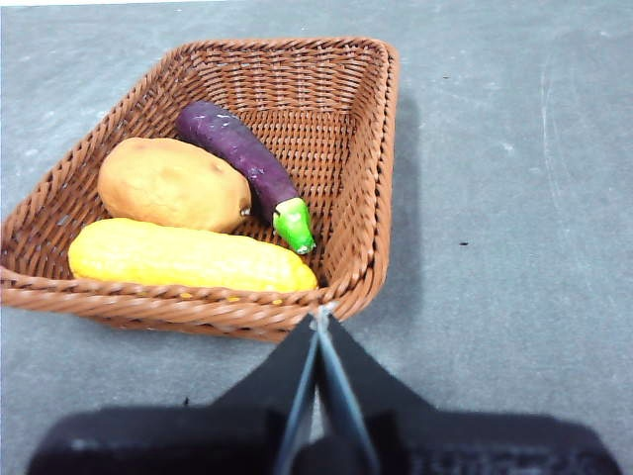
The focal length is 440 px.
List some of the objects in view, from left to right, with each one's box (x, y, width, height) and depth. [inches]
brown wicker basket: [2, 38, 396, 302]; 15.6 in
yellow corn cob: [68, 218, 248, 74]; 8.7 in
brown potato: [98, 138, 153, 95]; 9.4 in
purple eggplant: [176, 101, 140, 153]; 12.0 in

